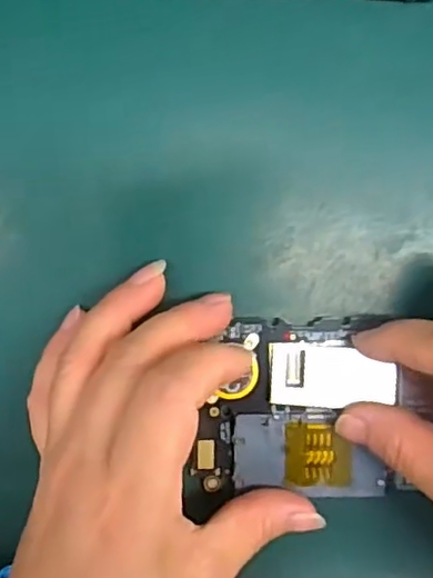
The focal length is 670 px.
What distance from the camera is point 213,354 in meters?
0.21

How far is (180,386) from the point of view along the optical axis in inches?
7.82

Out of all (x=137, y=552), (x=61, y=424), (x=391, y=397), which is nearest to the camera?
(x=137, y=552)

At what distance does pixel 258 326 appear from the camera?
250 mm

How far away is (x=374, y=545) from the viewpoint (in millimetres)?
265

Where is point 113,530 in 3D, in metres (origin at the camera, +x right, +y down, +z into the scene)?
(-0.030, 0.070, 0.191)

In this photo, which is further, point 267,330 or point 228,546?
point 267,330

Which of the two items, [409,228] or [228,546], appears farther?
[409,228]

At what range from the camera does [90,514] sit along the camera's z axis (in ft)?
0.63

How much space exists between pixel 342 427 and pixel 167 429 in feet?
0.25

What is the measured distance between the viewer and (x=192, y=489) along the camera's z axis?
0.835ft

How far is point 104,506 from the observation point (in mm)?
192

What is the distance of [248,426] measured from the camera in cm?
25.0

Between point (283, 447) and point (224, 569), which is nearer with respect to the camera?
point (224, 569)

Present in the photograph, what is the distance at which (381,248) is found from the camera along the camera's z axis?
10.15 inches

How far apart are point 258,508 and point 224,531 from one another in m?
0.01

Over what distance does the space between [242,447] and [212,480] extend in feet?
0.06

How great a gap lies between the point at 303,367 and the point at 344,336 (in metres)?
0.02

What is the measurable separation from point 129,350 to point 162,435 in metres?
0.03

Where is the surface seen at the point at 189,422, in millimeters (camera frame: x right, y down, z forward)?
(-8, 40, 200)

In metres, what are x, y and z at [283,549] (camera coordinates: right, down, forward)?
(0.026, 0.101, 0.259)

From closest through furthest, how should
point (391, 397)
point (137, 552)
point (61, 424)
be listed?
point (137, 552) < point (61, 424) < point (391, 397)

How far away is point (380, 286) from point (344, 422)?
55mm
